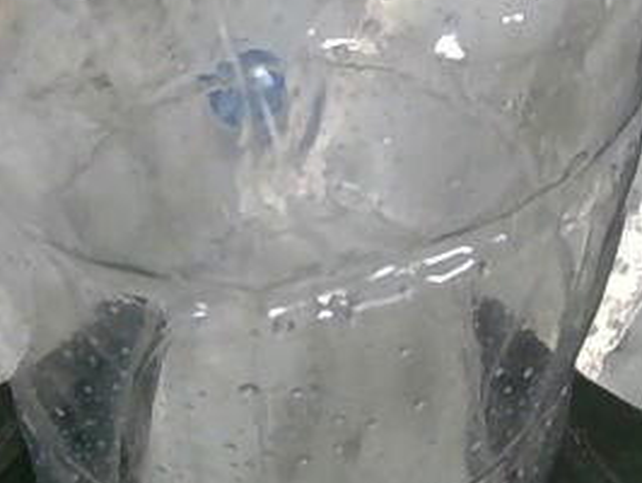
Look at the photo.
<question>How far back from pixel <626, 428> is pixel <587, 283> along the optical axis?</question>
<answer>24.2cm</answer>
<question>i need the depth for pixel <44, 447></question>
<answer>9.9cm</answer>
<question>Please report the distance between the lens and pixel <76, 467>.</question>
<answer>10.8cm</answer>
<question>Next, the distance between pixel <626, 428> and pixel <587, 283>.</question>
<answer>25.0cm</answer>
